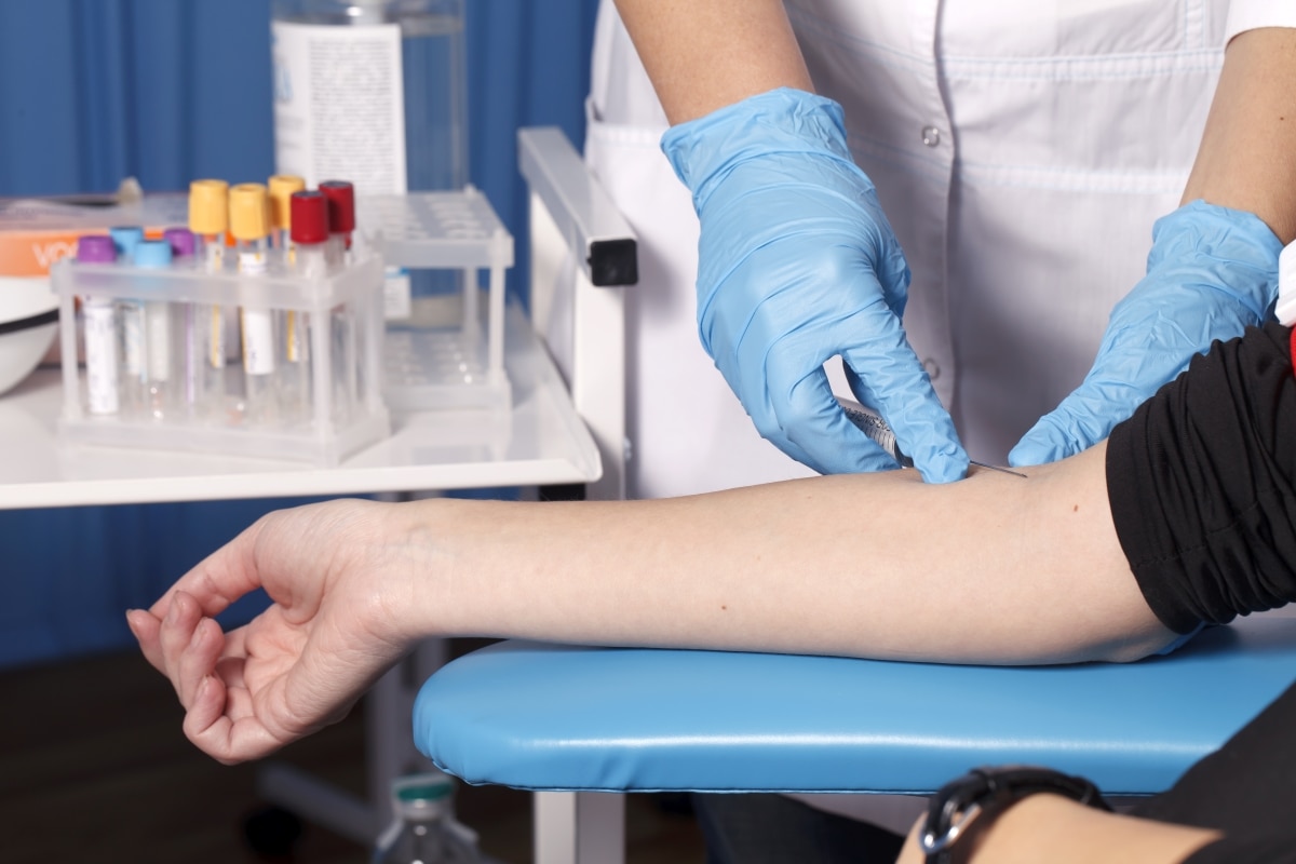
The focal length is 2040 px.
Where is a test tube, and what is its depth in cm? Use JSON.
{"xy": [255, 312], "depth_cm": 91.9}
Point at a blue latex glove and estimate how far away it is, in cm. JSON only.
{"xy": [806, 284], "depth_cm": 80.5}
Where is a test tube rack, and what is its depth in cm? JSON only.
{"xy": [225, 426], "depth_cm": 93.5}
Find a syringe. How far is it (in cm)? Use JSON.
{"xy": [889, 436], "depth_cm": 82.4}
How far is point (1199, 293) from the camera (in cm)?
82.5
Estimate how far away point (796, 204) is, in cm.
83.6
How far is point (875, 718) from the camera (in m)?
0.65
